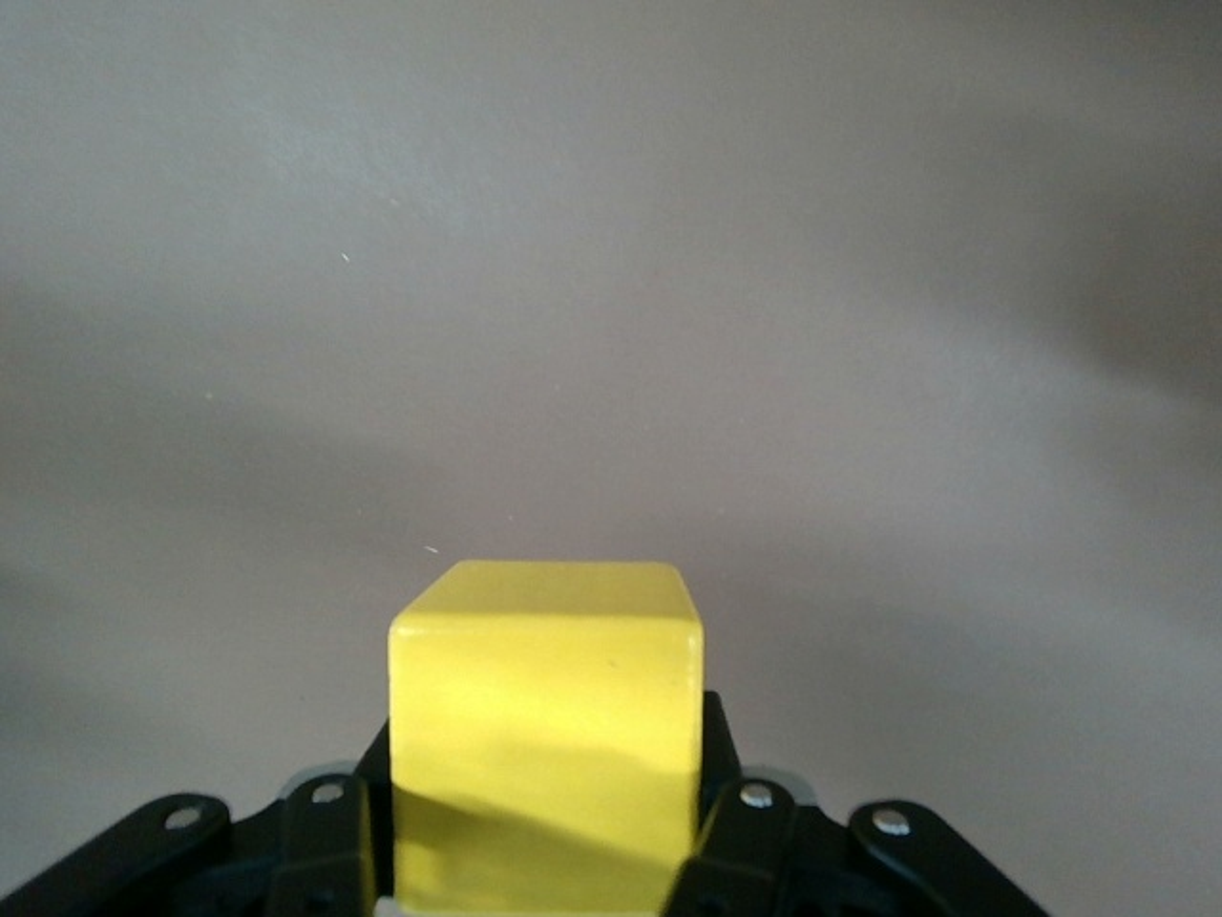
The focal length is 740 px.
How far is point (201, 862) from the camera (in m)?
0.10
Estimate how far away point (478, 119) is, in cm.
32.9
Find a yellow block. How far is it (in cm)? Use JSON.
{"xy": [548, 679], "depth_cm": 12.0}
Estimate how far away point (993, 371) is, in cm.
33.6
